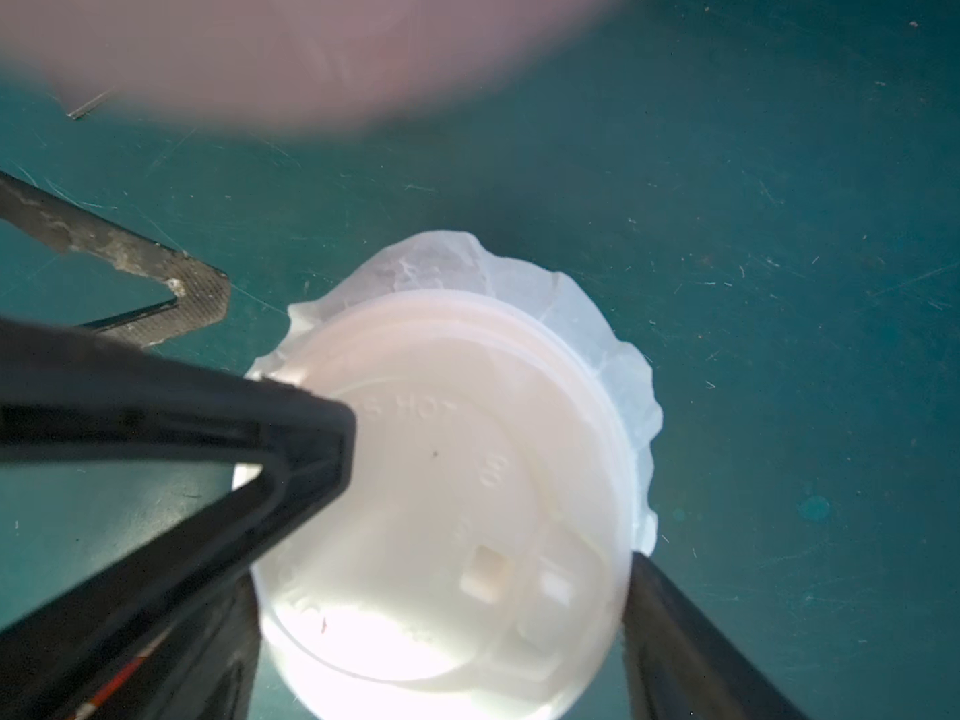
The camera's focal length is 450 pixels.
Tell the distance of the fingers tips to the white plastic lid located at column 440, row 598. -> Estimated at 8 mm.
